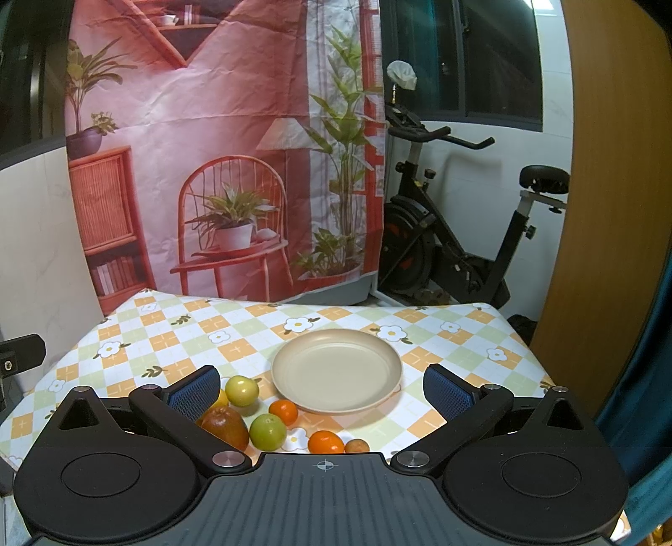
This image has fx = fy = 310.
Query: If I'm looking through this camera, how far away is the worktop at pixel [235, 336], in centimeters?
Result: It's about 57 cm away.
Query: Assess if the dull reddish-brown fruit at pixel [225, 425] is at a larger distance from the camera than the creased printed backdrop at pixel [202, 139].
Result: no
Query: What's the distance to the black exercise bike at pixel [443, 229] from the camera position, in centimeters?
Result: About 128 cm from the camera.
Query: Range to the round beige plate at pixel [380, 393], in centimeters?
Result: Around 42 cm.
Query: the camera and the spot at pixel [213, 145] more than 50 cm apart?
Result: yes
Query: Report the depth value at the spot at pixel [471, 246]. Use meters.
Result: 1.44 m or so.
